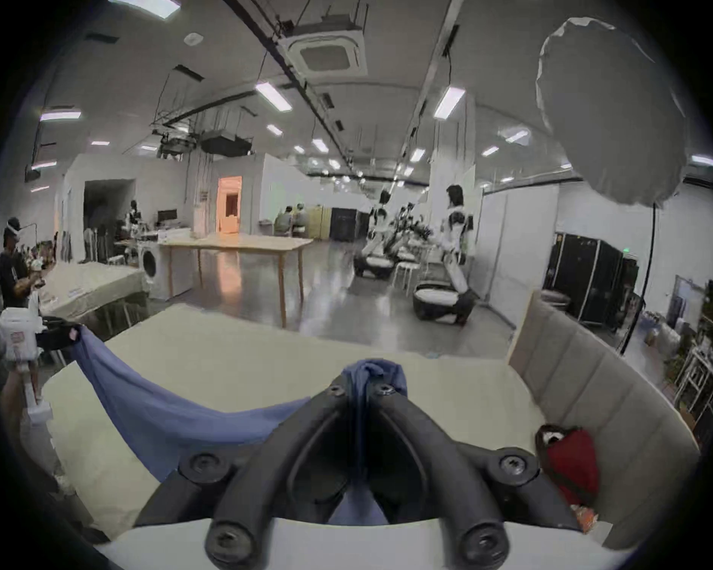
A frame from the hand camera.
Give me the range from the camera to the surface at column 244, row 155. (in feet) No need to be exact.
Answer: 19 feet
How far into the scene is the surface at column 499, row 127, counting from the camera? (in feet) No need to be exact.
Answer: 15 feet
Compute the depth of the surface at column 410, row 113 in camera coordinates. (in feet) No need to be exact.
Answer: 18 feet
